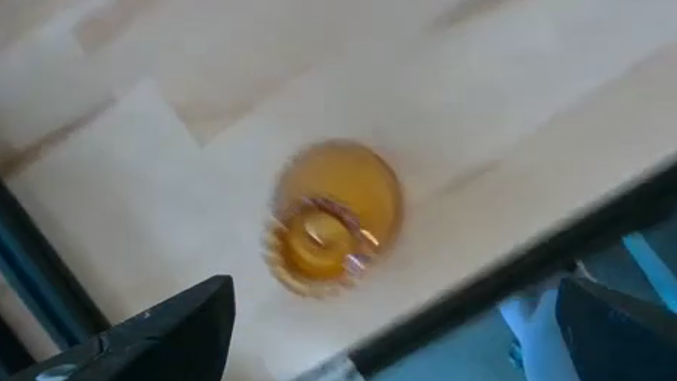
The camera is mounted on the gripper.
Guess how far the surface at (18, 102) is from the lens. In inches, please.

It's about 10.5in away.

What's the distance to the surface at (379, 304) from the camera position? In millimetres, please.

That's 268mm.

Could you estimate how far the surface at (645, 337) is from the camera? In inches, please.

Estimated at 2.9in.

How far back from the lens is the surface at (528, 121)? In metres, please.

Looks like 0.247m.

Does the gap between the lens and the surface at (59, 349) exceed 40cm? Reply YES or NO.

NO.

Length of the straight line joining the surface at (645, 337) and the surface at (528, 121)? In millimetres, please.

Around 189mm, point to point.

